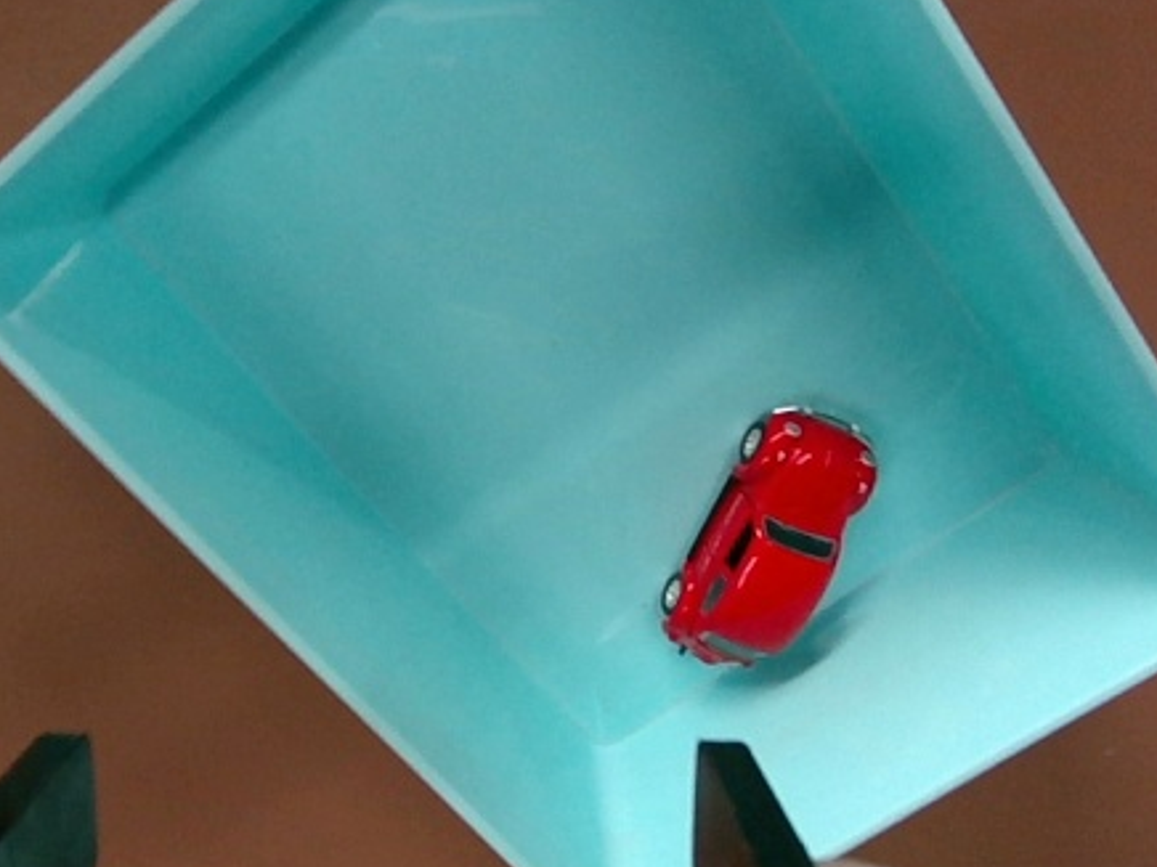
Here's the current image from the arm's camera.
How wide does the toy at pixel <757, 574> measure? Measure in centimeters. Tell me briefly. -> Maybe 5 cm.
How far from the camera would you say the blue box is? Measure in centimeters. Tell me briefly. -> 35 cm or so.
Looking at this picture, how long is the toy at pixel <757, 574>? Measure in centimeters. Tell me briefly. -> I'd guess 10 cm.
